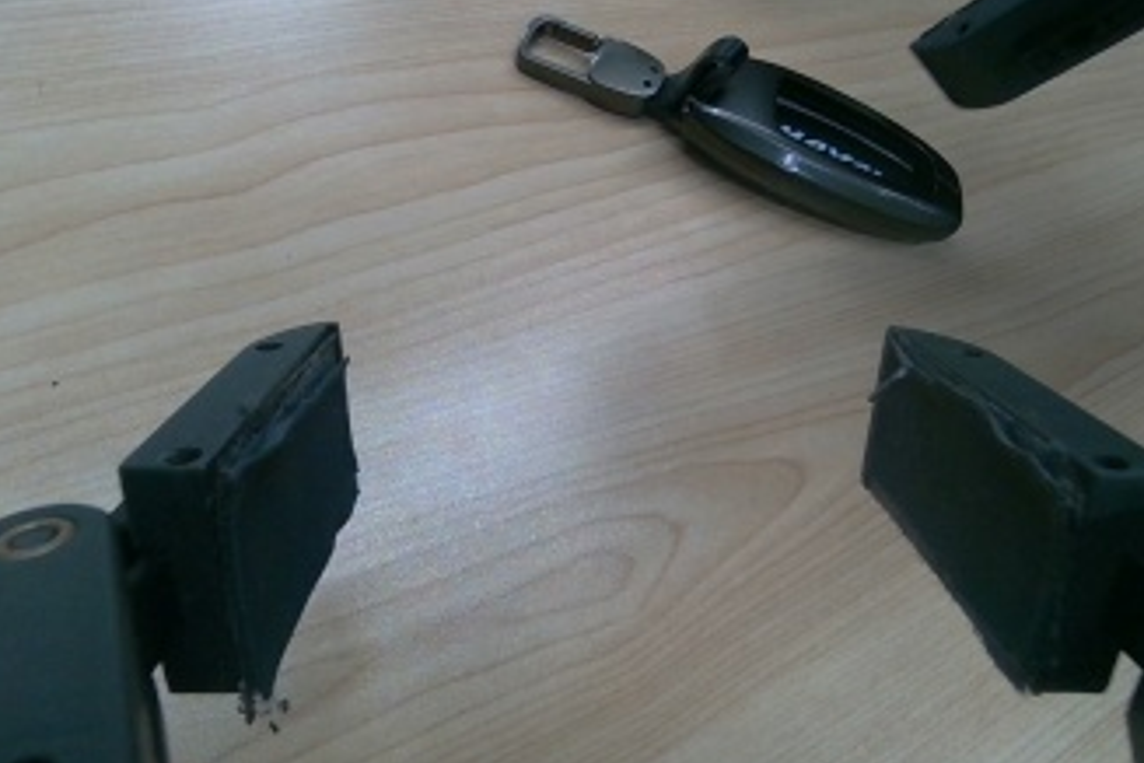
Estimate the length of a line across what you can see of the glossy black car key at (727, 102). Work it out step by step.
Real span ≈ 13.1 cm
Endpoints: (553, 17), (961, 218)
Span in pixels = √((961 − 553)² + (218 − 17)²) = 455 px
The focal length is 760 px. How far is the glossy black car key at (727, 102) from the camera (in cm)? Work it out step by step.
Depth = focal length × real span / span in pixels = 760 × 13.1 / 455 = 21.9 cm
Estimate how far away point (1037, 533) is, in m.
0.074
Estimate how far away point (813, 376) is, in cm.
19.1
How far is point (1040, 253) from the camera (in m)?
0.240
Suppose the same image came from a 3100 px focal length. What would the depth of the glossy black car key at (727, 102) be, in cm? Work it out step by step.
Depth = focal length × real span / span in pixels = 3100 × 13.1 / 455 = 89.3 cm
